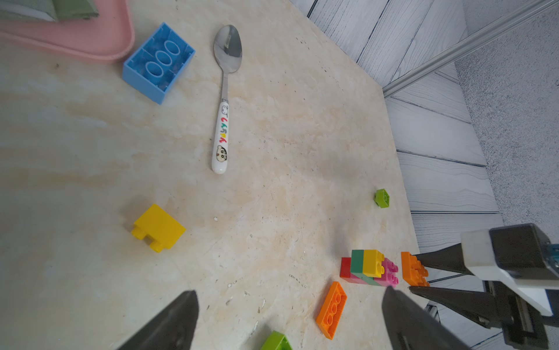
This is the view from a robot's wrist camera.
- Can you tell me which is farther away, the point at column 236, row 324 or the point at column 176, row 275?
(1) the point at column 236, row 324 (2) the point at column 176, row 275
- (1) the point at column 236, row 324
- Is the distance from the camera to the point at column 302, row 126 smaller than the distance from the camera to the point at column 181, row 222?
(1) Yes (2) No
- (2) No
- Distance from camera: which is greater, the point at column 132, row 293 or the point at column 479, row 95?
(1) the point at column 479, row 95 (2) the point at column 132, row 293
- (1) the point at column 479, row 95
